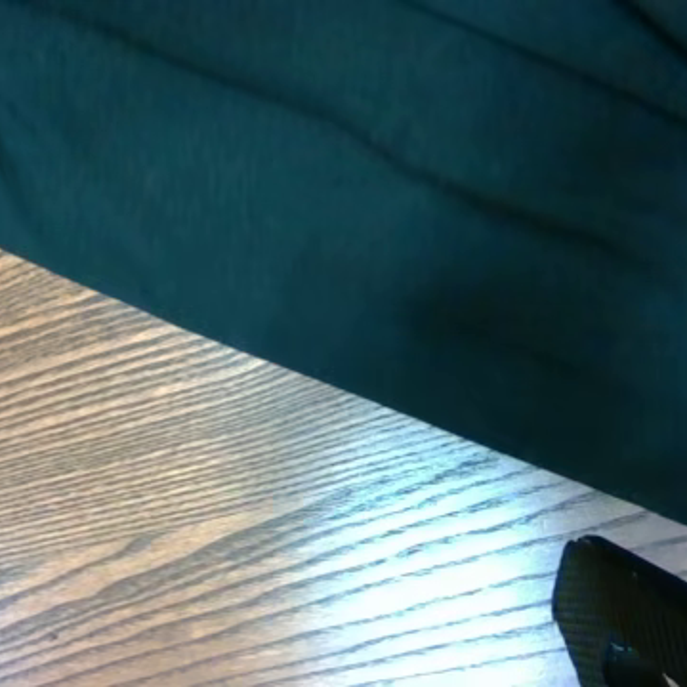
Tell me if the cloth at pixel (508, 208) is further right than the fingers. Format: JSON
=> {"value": true}
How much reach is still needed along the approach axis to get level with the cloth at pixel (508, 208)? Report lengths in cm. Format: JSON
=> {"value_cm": 9.8}
